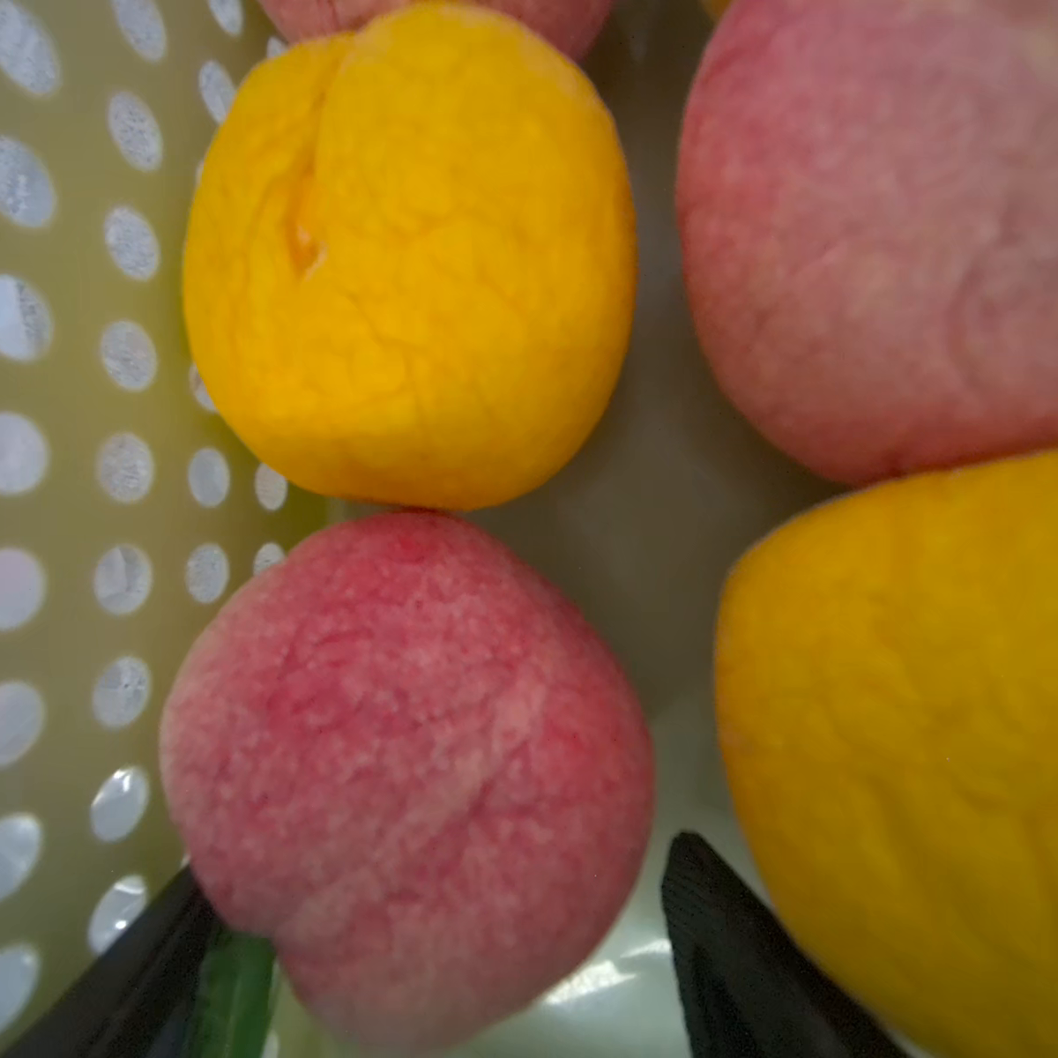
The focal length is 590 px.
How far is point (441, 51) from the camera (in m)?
0.070
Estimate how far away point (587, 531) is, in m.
0.119
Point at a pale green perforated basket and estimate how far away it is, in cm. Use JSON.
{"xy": [55, 509], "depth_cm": 7.8}
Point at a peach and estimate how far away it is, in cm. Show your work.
Position in the image: (408, 747)
Edges: (256, 578), (562, 975)
Apparent size = √((562 − 256)² + (975 − 578)²) = 501 px
Real size ≈ 6.0 cm
Distance = focal length × real size ÷ apparent size = 590 × 6.0 ÷ 501 = 7.1 cm
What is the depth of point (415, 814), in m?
0.067
